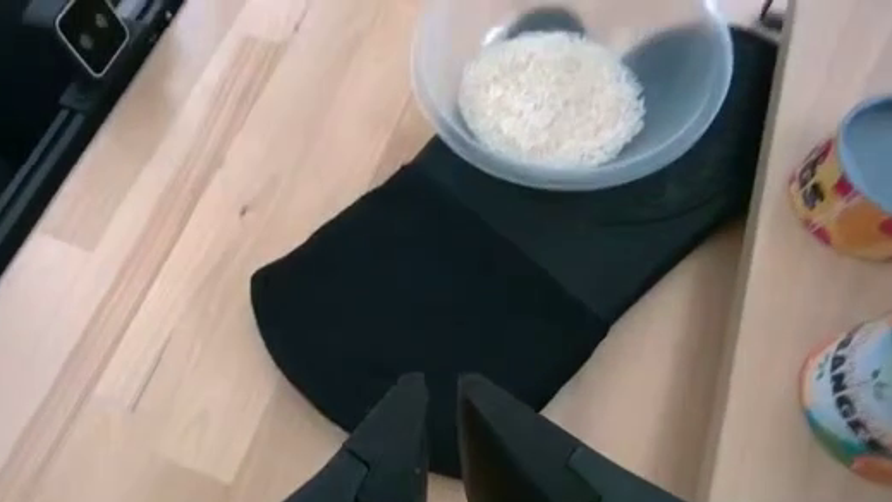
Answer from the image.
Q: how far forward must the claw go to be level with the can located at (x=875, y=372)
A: 2.9 inches
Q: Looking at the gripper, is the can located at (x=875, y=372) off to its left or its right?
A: Right
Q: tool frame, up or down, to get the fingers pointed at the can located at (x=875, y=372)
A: Down
